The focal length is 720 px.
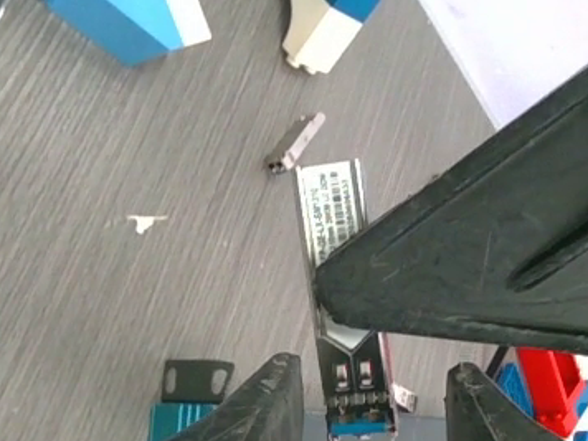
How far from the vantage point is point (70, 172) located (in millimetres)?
327

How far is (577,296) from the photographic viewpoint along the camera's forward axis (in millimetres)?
123

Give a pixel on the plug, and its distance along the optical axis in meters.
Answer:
[332,212], 0.136 meters

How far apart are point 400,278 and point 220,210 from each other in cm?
27.0

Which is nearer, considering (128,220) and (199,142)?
(128,220)

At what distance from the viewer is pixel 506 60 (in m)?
0.702

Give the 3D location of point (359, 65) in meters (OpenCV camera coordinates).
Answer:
(0.048, -0.109, 0.514)

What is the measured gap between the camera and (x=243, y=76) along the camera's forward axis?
0.420 m

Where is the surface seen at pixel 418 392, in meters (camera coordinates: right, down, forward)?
(0.094, 0.128, 0.520)

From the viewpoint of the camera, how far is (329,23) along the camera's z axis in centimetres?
43.3

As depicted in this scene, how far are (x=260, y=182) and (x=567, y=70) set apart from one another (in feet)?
1.359

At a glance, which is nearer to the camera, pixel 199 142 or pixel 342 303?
pixel 342 303

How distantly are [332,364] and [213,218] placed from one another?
254mm

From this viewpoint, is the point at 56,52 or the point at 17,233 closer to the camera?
the point at 17,233

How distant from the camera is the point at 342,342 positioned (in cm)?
13.8

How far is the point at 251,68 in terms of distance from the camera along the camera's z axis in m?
0.426

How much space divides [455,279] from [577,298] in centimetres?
2.2

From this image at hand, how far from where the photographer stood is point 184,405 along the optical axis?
1.083 ft
